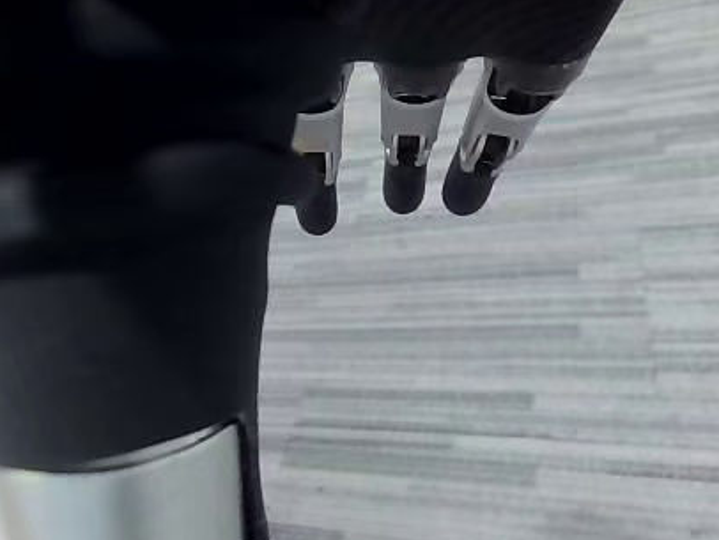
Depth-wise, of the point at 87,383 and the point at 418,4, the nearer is the point at 87,383.
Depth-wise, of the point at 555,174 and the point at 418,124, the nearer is the point at 418,124.
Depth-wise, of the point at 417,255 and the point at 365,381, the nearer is the point at 365,381.
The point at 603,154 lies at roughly 1.01 metres from the camera.
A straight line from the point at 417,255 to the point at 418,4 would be 0.90 metres long.
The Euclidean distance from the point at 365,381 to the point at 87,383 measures 0.78 metres.
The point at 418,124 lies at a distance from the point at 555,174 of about 0.93 metres.
